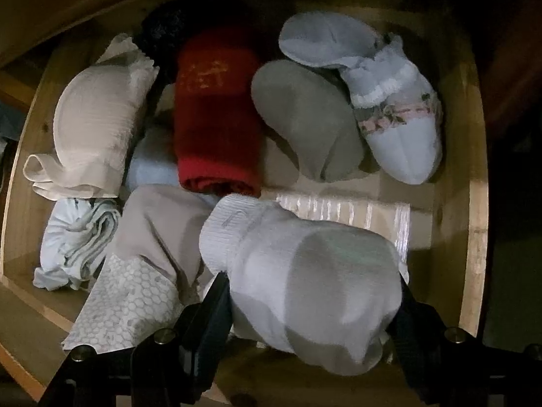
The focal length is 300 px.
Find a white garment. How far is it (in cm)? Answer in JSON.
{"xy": [314, 290], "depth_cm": 9.5}
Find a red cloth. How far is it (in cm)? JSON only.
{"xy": [219, 135], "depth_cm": 16.9}
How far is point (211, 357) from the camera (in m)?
0.082
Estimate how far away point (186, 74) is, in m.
0.180
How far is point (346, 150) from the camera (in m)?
0.165
